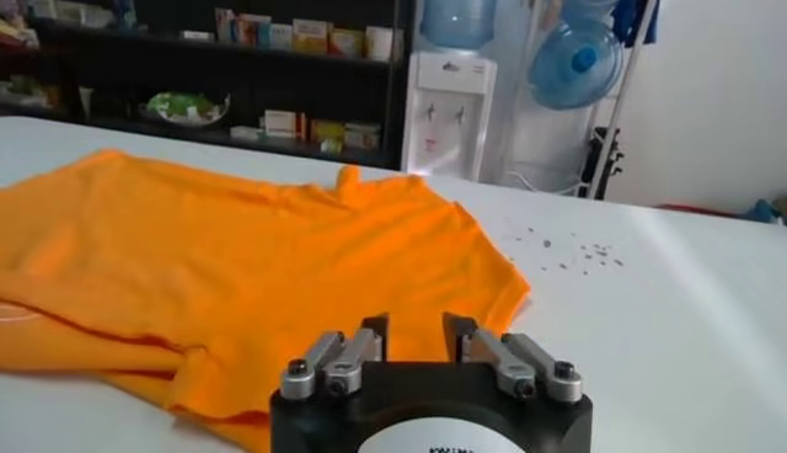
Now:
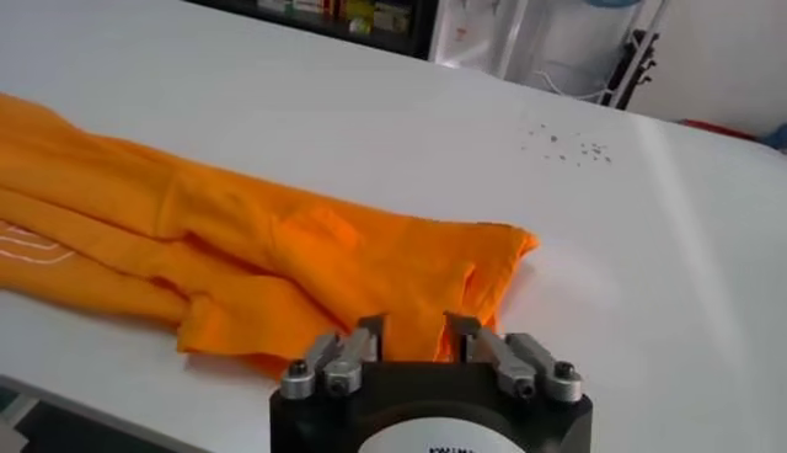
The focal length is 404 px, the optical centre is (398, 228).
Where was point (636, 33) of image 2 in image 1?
[598, 130]
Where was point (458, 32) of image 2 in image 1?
[426, 143]
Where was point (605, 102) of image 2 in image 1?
[582, 195]
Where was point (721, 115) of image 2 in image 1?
[696, 196]
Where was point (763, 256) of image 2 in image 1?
out of view
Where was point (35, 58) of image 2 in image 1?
out of view
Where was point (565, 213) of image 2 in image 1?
[585, 346]
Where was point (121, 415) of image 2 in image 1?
out of view
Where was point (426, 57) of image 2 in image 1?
[398, 167]
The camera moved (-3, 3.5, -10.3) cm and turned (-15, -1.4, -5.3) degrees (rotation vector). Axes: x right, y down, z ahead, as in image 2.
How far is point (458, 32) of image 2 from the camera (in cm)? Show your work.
Same point in image 1: (426, 143)
Lens distortion: small
Corrected for the turn = (426, 143) rotated by (15, 1.4, 5.3) degrees = (453, 27)
Shift in x = 453 − 458 = -5 px, too small to triangulate
Depth by eye ≈ 147.7 cm
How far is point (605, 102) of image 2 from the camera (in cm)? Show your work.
Same point in image 1: (582, 195)
Lens distortion: small
Corrected for the turn = (582, 195) rotated by (15, 1.4, 5.3) degrees = (612, 102)
Shift in x = 612 − 605 = 7 px, too small to triangulate
Depth by eye ≈ 169.8 cm
